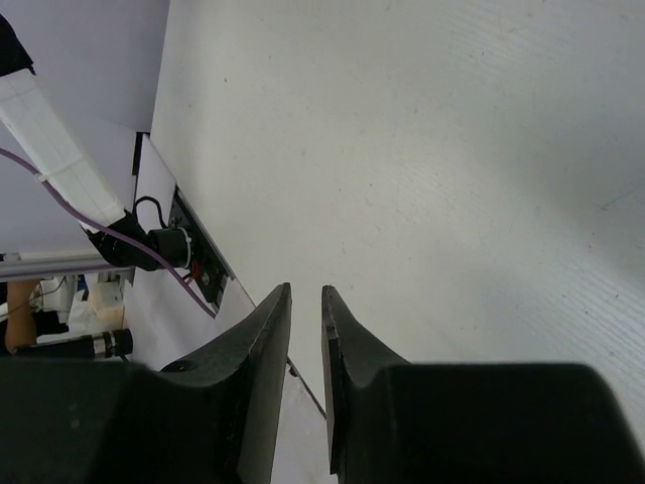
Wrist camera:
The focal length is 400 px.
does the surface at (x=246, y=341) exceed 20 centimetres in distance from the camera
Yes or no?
no

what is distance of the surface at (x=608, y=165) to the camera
20.4 centimetres, roughly.

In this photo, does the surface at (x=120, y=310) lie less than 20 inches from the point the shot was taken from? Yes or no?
no

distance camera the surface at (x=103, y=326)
The surface at (x=103, y=326) sits about 98.7 centimetres away.

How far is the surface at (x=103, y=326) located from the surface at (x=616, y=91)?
About 109.2 centimetres.

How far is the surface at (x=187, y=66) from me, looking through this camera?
60.7 centimetres from the camera.

